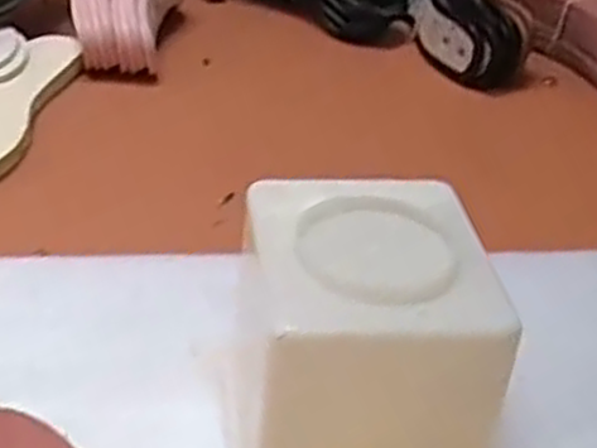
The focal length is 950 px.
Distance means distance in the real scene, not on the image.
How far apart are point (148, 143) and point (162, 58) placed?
127 millimetres

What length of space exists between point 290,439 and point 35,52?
496 millimetres

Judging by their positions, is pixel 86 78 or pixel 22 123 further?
pixel 86 78

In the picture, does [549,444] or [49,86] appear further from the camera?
[49,86]

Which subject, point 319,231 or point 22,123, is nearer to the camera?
point 319,231

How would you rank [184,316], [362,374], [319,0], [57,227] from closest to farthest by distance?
[362,374], [184,316], [57,227], [319,0]

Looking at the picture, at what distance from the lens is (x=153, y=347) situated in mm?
491

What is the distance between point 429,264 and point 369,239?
2.7 cm

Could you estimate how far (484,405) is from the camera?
0.386 metres

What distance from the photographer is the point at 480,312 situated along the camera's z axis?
38.2 cm

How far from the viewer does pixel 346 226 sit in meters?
0.411

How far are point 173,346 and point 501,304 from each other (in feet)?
0.603

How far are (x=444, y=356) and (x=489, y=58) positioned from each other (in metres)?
0.464

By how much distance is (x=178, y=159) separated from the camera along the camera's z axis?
701 mm

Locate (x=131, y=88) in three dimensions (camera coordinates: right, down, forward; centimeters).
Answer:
(-13.6, -11.1, 76.3)

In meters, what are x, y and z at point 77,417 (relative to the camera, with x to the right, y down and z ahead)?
(-0.107, 0.094, 0.454)

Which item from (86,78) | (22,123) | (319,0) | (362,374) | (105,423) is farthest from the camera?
(319,0)

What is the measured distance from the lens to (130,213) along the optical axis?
643mm

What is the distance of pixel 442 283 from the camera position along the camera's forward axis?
1.300ft

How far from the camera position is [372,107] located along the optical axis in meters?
0.766

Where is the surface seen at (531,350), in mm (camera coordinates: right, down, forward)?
(128, 69, 534)

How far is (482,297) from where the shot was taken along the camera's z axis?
1.284 ft

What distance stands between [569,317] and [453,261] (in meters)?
0.173
